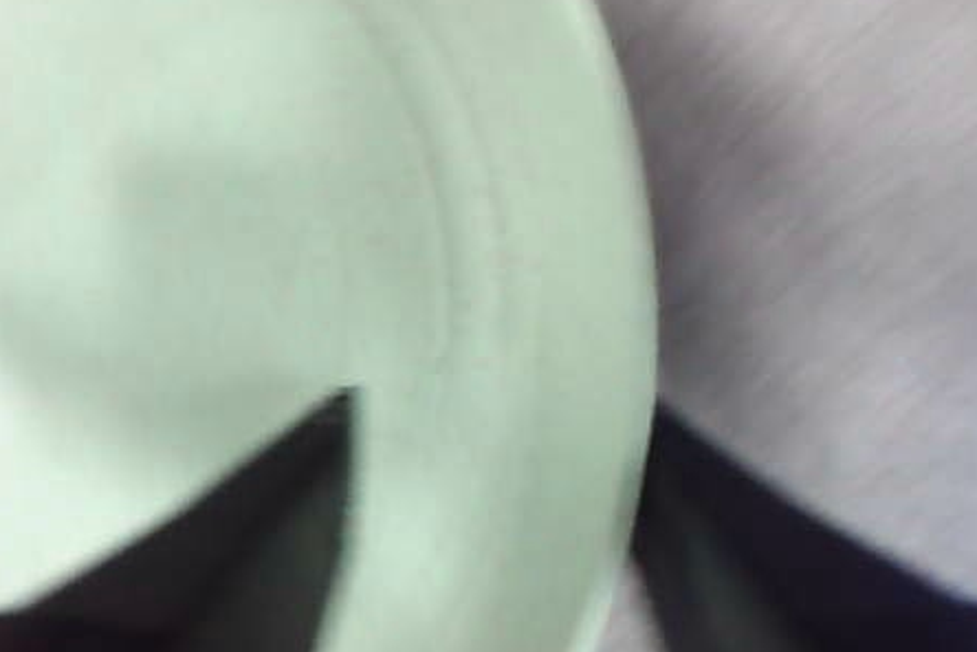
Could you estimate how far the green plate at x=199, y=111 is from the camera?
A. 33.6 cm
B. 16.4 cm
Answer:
B
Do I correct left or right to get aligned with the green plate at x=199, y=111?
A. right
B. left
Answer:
B
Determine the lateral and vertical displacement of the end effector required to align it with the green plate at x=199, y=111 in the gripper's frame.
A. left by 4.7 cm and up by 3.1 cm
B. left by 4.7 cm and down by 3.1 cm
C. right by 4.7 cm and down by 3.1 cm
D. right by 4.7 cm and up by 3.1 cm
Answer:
A
